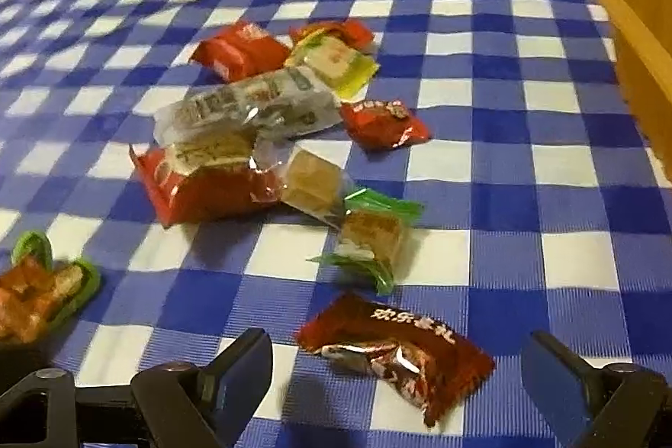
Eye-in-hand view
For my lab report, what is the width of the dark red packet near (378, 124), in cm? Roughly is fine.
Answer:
Approximately 2 centimeters
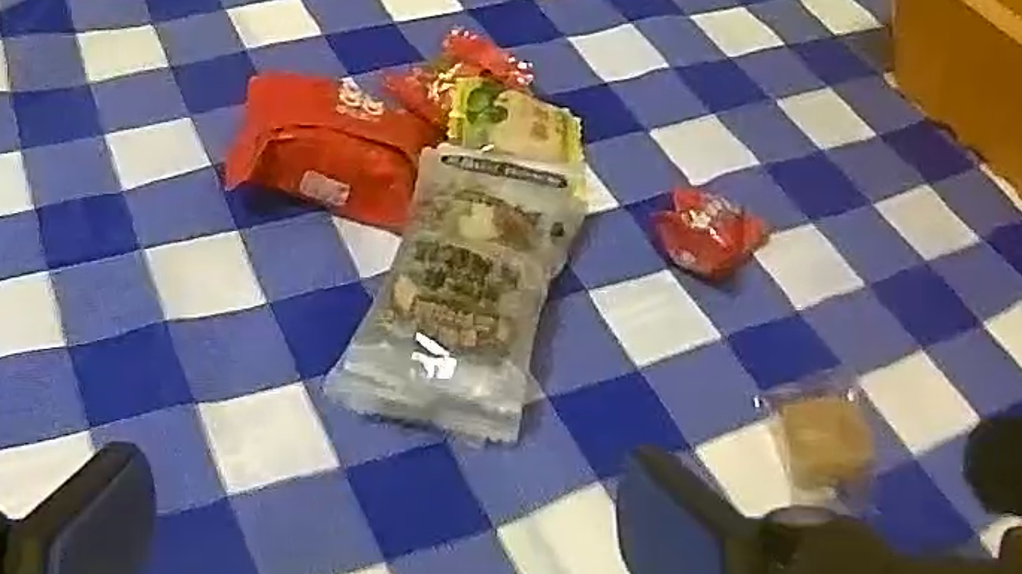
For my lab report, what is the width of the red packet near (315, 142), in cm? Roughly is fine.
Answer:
Approximately 4 centimeters
